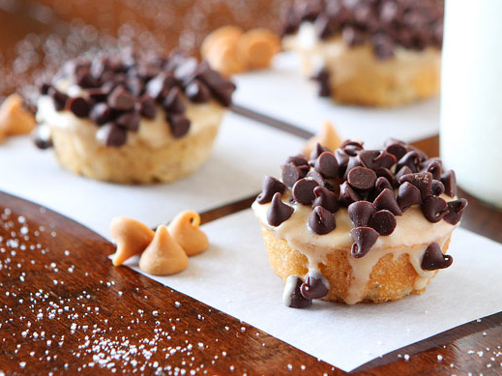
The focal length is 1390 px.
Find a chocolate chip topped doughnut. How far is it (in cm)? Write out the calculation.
Location: (359, 222)
Edge pixels: (262, 232), (463, 209)
Span in pixels = √((463 − 262)² + (232 − 209)²) = 202 px
Actual span ≈ 4.4 cm
Distance = focal length × actual span / span in pixels = 1390 × 4.4 / 202 = 30.3 cm
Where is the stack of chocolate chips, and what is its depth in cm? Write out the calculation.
Location: (364, 189)
Edge pixels: (263, 188), (466, 201)
Span in pixels = √((466 − 263)² + (201 − 188)²) = 203 px
Actual span ≈ 4.5 cm
Distance = focal length × actual span / span in pixels = 1390 × 4.5 / 203 = 30.8 cm
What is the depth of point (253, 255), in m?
0.332
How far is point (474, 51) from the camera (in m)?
0.346
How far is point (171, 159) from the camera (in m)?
0.379
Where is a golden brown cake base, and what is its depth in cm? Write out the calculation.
Location: (339, 271)
Edge pixels: (268, 255), (423, 290)
Span in pixels = √((423 − 268)² + (290 − 255)²) = 159 px
Actual span ≈ 3.5 cm
Distance = focal length × actual span / span in pixels = 1390 × 3.5 / 159 = 30.6 cm
